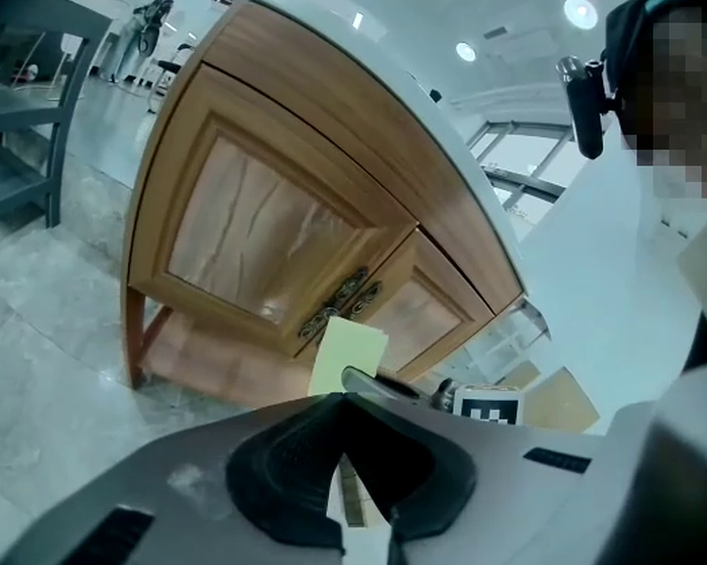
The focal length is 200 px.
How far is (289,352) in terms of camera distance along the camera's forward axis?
306mm

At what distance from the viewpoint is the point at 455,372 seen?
140.7cm

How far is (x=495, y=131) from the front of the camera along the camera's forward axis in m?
3.841

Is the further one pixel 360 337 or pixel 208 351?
pixel 208 351

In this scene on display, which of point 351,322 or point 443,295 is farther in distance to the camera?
point 443,295

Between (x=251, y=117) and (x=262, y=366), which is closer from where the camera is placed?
(x=251, y=117)

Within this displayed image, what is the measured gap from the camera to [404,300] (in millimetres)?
301

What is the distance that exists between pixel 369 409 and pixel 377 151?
210 millimetres

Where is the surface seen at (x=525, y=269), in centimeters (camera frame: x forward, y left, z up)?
(29.5, -29.4, 2.6)

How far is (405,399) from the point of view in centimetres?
18.3

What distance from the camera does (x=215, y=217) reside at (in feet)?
0.617

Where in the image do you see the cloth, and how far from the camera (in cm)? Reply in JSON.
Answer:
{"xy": [347, 353], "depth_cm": 23.2}

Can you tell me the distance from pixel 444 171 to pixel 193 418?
0.743m

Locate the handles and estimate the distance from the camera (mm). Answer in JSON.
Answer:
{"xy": [339, 305], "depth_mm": 269}

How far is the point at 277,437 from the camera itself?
5.8 cm

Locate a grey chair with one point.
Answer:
(19, 127)

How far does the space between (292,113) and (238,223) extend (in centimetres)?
12.2

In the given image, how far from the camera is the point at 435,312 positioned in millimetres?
330

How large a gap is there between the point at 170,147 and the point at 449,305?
1.378 feet

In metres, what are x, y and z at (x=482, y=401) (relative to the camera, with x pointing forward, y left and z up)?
(0.142, -0.110, -0.098)
